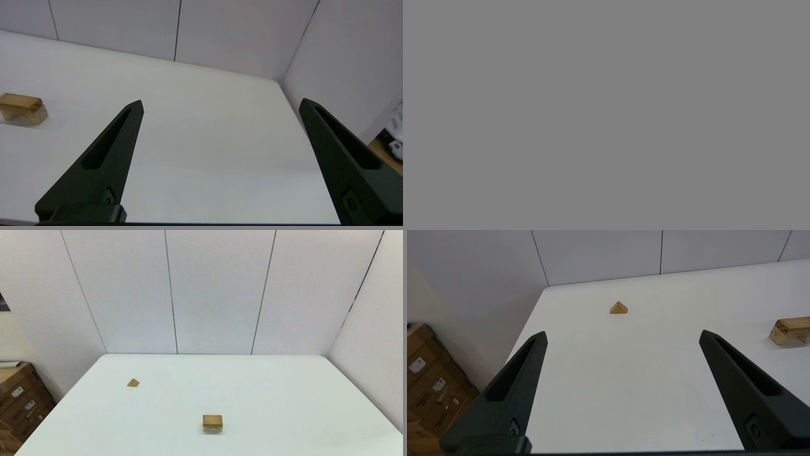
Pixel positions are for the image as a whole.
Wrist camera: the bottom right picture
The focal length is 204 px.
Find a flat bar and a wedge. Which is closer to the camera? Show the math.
Flat bar: at (794, 323), depth ≈ 37.4 cm
Wedge: at (619, 307), depth ≈ 54.4 cm
Depths: 37.4 < 54.4
Closer to the camera: flat bar
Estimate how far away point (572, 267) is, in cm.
69.3
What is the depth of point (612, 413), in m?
0.33
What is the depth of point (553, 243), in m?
0.64
